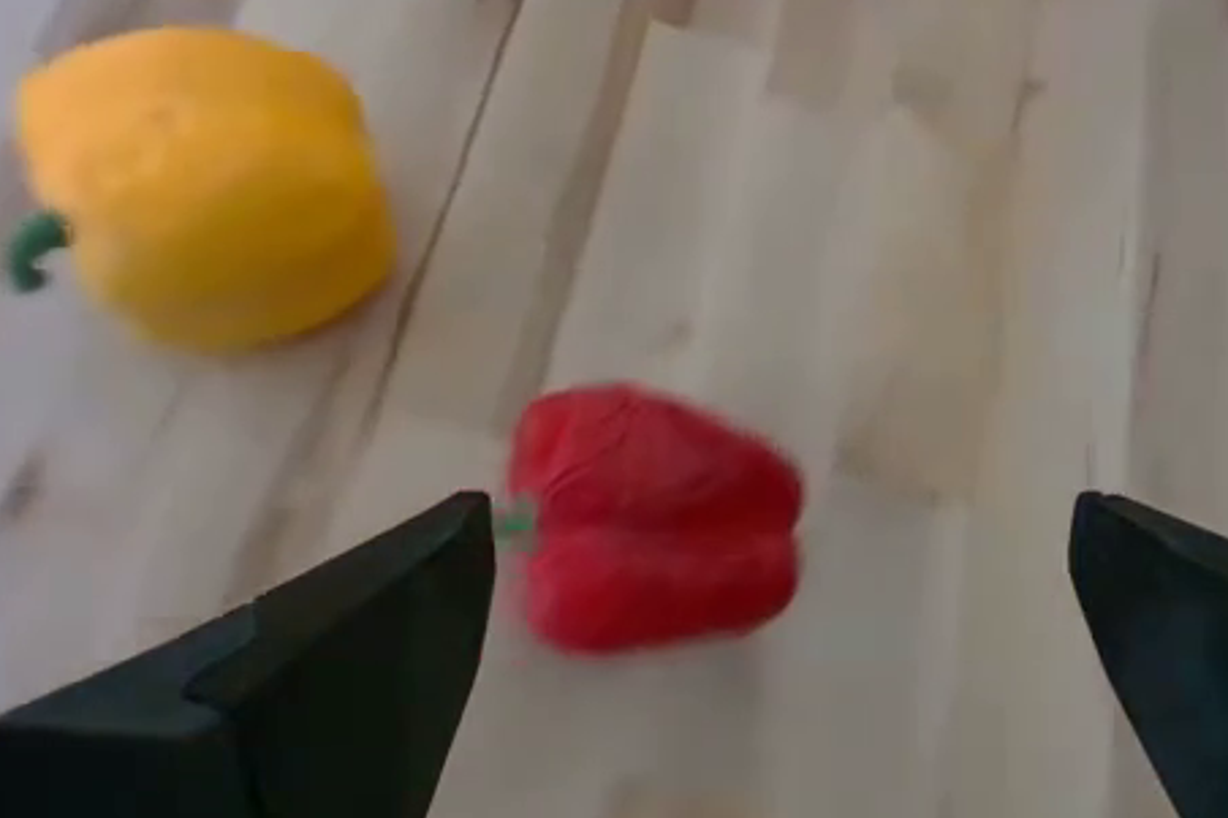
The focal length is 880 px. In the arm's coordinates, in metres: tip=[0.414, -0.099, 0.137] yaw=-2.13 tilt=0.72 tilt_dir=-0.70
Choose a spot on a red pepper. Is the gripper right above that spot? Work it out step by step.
Red pepper: pixel (650, 517)
Spot straight below the gripper: (705, 609)
Error right in the picture ≈ -0.013 m
Error up in the picture ≈ 0.018 m
Picture right, in the arm's axes = (cos(yaw), sin(yaw)) = (cos(-2.13), sin(-2.13)) = (-0.531, -0.848)
Picture up, in the arm's axes = (-sin(yaw), cos(yaw)) = (0.848, -0.531)
Move = error right × picture right + error up × picture up = -0.013 × (-0.531, -0.848) + 0.018 × (0.848, -0.531) = (0.022, 0.001) m
Goal = tip + move = (0.414, -0.099) + (0.022, 0.001) = (0.436, -0.098) m
Distance to move = √(0.022² + 0.001²) = 0.022 m
Lined up (within 0.02 m)? 0.022 ≥ 0.02, so no
